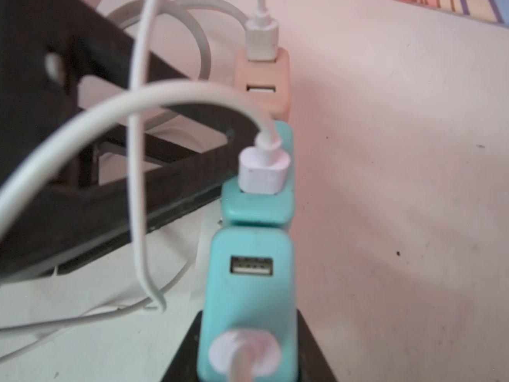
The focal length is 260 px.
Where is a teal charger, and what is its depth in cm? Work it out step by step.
Pixel: (251, 296)
Endpoints: (205, 307), (296, 315)
Span in the image = sqrt((296 - 205)**2 + (315 - 307)**2) = 91 px
Physical span ~ 2.5 cm
Distance from the camera = focal length * physical span / span in the image = 260 * 2.5 / 91 = 7.1 cm
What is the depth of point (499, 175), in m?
0.156
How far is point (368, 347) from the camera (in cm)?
12.3
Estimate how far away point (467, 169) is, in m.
0.160
